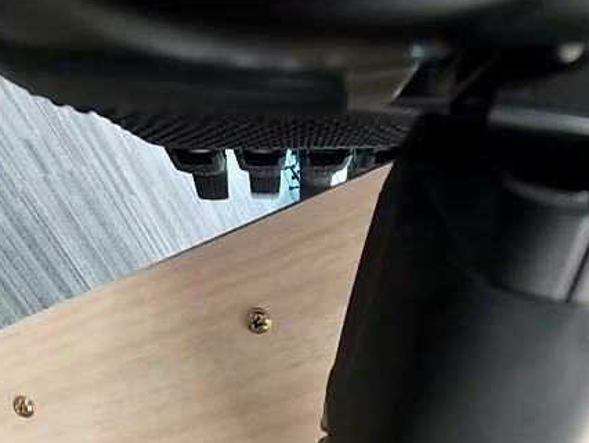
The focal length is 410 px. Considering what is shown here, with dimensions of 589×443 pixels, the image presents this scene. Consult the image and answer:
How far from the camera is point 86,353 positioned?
145 mm

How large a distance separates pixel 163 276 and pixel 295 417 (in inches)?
2.56

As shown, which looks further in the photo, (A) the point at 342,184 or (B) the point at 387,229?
(A) the point at 342,184

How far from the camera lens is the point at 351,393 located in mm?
60

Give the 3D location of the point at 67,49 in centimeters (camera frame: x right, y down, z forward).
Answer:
(-2.6, -2.0, 5.0)

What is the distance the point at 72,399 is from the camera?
14.6 centimetres

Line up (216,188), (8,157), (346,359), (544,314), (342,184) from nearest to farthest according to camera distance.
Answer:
(544,314), (346,359), (342,184), (216,188), (8,157)

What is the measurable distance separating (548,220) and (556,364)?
0.017 metres

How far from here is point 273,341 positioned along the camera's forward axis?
5.20 inches

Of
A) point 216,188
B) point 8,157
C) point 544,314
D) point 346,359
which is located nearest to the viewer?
point 544,314

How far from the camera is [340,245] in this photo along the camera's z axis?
0.128 m

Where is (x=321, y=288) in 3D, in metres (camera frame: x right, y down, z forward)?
(0.009, 0.021, 0.129)

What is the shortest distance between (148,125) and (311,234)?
0.067 meters

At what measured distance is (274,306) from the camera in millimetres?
132

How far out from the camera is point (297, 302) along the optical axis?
13.0cm

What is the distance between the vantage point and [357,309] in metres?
0.064

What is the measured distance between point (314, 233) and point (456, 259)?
8.4cm

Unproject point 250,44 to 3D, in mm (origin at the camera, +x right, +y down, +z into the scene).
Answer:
(-5, -19, 46)

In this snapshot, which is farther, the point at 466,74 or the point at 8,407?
the point at 8,407

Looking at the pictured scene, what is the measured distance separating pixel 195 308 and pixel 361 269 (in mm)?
84

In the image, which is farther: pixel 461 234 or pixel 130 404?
pixel 130 404

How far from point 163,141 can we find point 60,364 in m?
0.109

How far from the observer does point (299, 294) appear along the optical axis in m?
0.130
